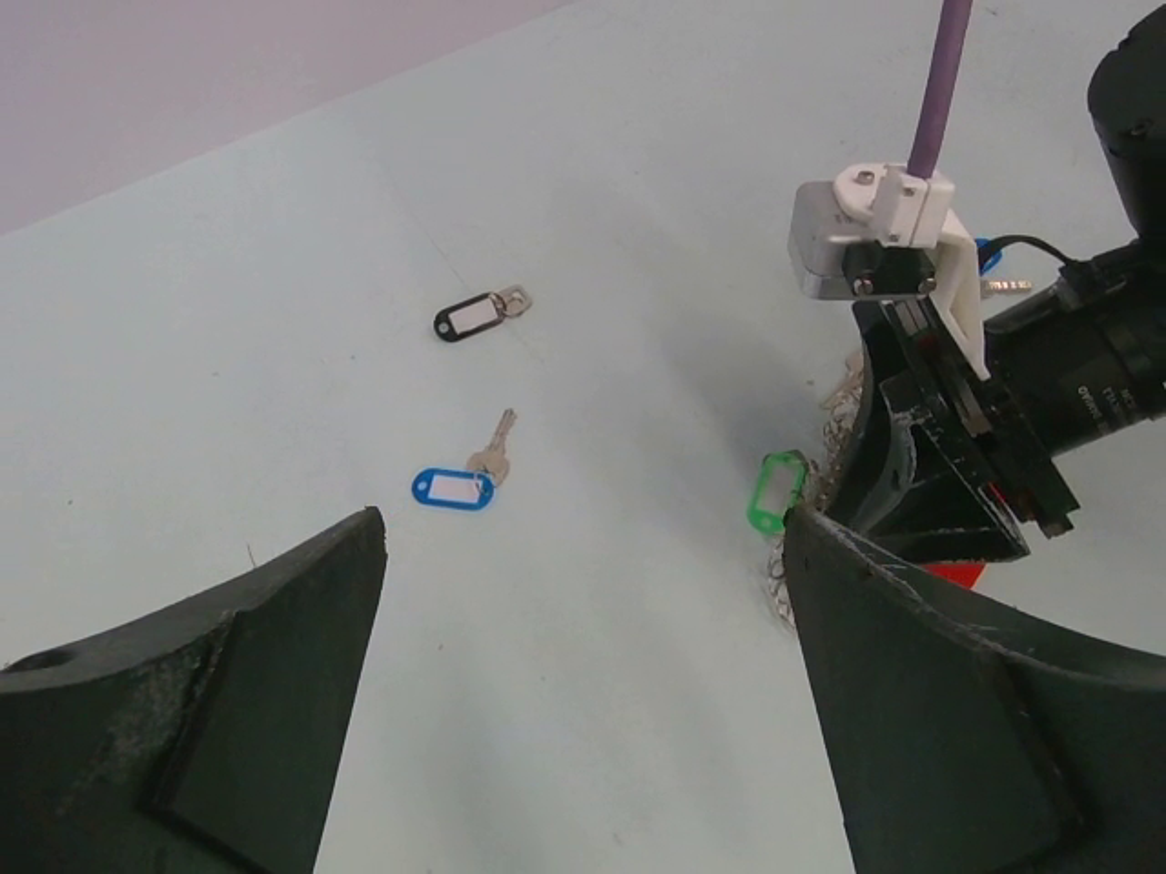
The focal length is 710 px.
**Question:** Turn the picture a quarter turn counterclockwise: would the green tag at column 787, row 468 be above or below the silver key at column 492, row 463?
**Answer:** above

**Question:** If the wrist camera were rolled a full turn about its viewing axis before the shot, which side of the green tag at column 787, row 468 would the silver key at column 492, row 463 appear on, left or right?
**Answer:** left

